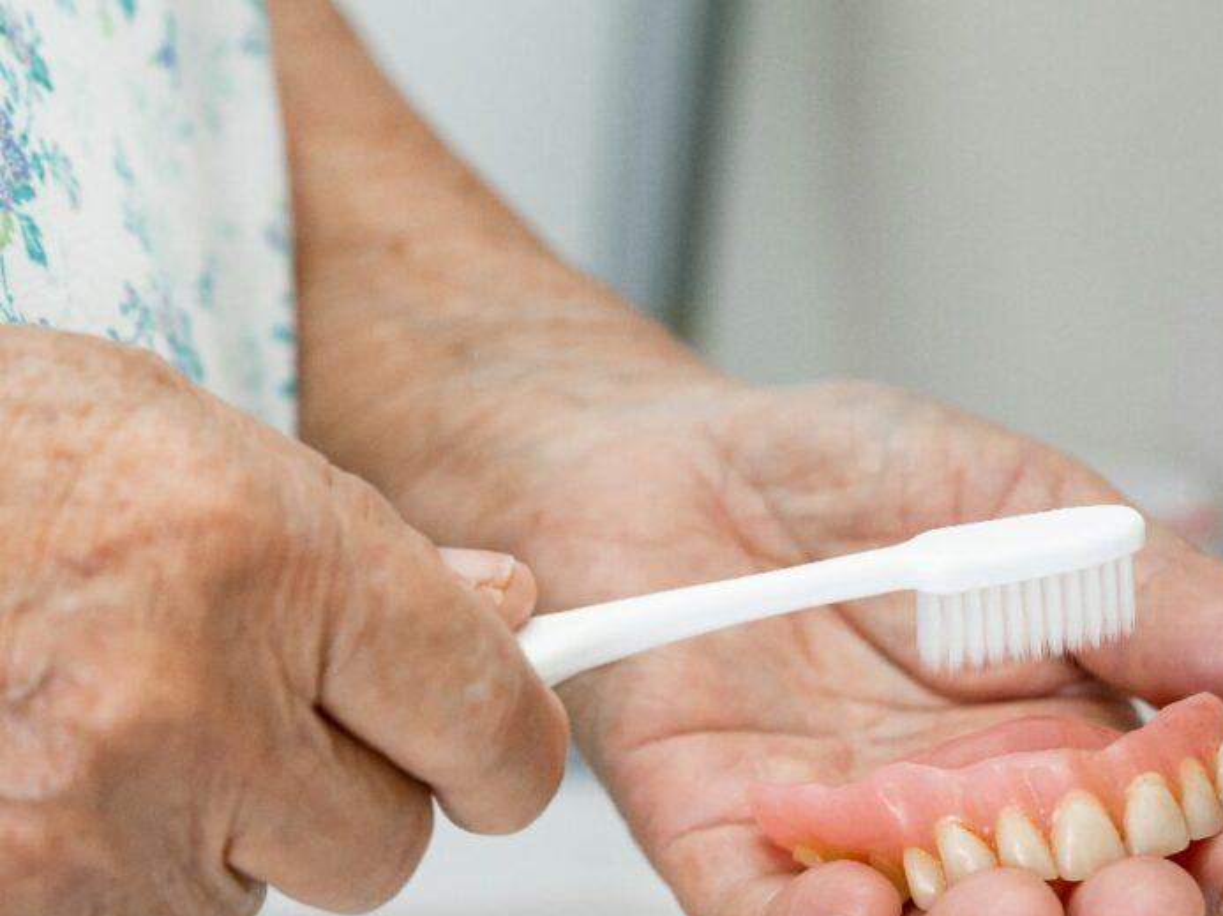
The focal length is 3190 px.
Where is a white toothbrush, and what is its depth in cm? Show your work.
Position in the image: (945, 572)
Edges: (521, 636), (1128, 572)
Apparent size = √((1128 − 521)² + (636 − 572)²) = 610 px
Physical size ≈ 8.6 cm
Depth = focal length × physical size / apparent size = 3190 × 8.6 / 610 = 45.0 cm
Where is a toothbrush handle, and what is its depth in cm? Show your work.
Position in the image: (699, 609)
Edges: (523, 650), (906, 567)
Apparent size = √((906 − 523)² + (650 − 567)²) = 392 px
Physical size ≈ 5.3 cm
Depth = focal length × physical size / apparent size = 3190 × 5.3 / 392 = 43.1 cm
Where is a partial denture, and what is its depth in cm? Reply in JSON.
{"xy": [1026, 803], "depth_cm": 42.8}
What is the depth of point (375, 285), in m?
0.60
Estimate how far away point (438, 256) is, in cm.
61.2
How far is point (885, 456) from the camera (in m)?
0.51
